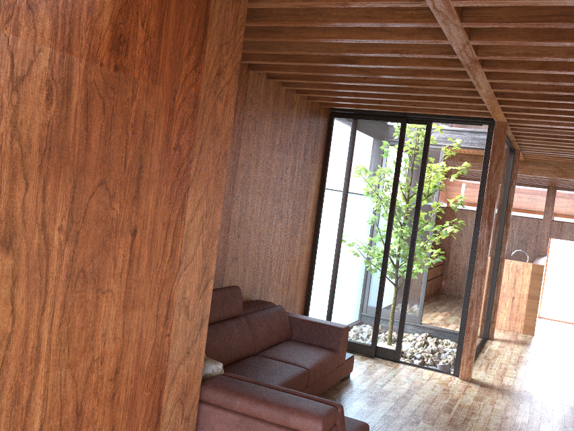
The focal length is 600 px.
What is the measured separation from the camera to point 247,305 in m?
4.53

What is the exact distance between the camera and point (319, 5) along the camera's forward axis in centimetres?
264

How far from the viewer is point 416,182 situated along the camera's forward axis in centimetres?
555

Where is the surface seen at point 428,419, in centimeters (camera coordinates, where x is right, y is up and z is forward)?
(99, -143, 417)

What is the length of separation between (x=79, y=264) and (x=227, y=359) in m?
2.09

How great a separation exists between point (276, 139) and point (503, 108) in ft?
5.92

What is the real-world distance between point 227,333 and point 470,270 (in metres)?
2.51

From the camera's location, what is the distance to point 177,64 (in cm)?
216

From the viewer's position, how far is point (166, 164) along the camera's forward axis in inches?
85.7

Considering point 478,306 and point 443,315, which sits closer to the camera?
point 478,306

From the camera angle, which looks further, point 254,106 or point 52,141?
point 254,106

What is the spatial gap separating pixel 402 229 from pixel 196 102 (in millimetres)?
3646

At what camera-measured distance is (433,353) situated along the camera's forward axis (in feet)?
21.6

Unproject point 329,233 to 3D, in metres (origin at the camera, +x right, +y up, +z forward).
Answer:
(0.42, -0.17, 5.85)

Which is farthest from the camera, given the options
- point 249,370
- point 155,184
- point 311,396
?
point 249,370

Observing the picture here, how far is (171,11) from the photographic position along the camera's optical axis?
2084mm

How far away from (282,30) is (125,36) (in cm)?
156

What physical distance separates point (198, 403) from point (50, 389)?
3.21 feet

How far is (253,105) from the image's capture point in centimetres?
444

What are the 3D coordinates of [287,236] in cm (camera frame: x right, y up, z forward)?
(1, -18, 533)

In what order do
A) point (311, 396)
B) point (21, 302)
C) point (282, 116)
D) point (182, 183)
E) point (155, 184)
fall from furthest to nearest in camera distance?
1. point (282, 116)
2. point (311, 396)
3. point (182, 183)
4. point (155, 184)
5. point (21, 302)

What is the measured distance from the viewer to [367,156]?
5701 millimetres

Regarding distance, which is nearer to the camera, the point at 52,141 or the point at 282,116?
the point at 52,141
